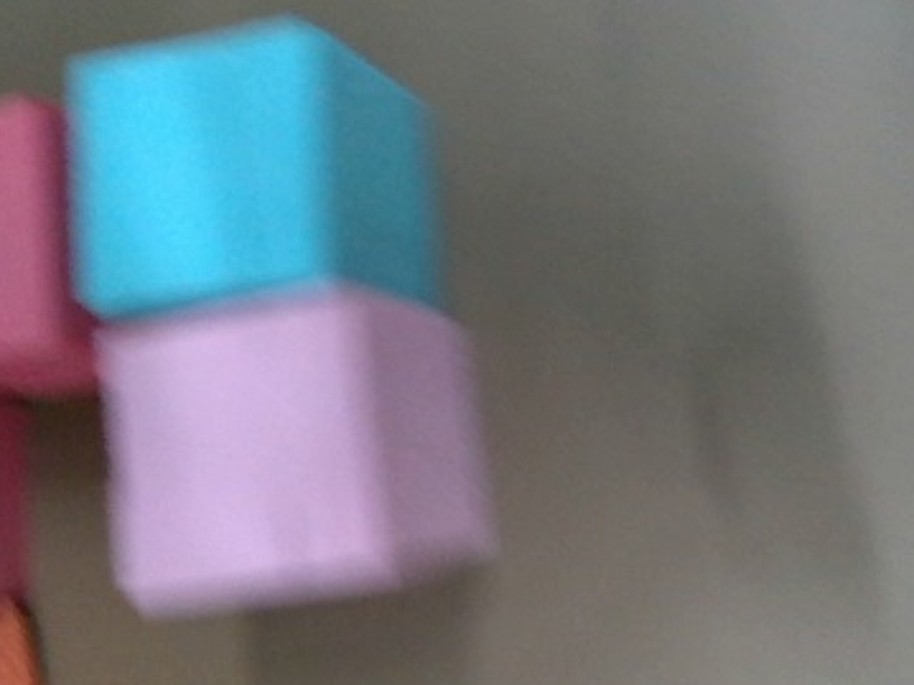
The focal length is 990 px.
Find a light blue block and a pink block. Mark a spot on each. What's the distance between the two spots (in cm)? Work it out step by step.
Light blue block: pixel (250, 161), depth ≈ 21.5 cm
Pink block: pixel (296, 439), depth ≈ 20.6 cm
Offset in the image plane ≈ 6.1 cm
Depth offset = 21.5 - 20.6 = 0.9 cm
Distance = sqrt(offset in the image plane^2 + depth offset^2) = sqrt(6.1^2 + 0.9^2) = 6.2 cm
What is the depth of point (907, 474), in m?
0.233
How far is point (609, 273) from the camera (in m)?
0.255
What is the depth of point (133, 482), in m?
0.214
